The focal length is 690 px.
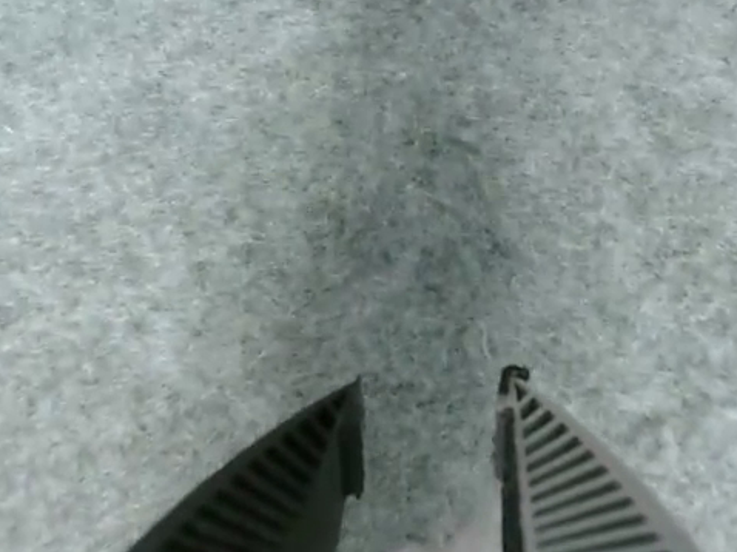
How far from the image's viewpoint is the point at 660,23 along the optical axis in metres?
0.199

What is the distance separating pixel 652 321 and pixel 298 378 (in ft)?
0.303

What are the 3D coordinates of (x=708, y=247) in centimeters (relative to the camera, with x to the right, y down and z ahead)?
(9.1, -0.8, 18.1)

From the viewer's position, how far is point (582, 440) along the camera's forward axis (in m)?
0.107

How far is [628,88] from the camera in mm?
194

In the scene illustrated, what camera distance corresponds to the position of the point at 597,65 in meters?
0.196

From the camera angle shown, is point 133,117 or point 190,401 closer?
point 190,401

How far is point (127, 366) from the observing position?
0.578 feet

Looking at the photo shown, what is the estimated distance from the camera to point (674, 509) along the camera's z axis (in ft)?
0.539

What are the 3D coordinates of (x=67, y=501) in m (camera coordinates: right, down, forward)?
(-0.071, 0.054, 0.168)

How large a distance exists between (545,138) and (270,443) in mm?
120

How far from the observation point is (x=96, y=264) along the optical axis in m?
0.184

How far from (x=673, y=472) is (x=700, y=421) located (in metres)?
0.015

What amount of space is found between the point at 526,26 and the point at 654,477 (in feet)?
0.417

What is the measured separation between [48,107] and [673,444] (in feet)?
0.610

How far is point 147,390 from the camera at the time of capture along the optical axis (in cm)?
17.4

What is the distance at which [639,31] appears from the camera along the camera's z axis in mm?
198

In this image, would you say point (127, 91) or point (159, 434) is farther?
point (127, 91)

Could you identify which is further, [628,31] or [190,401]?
[628,31]

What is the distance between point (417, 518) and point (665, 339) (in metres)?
0.078

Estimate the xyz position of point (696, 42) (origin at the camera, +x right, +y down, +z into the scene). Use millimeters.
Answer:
(94, -67, 198)
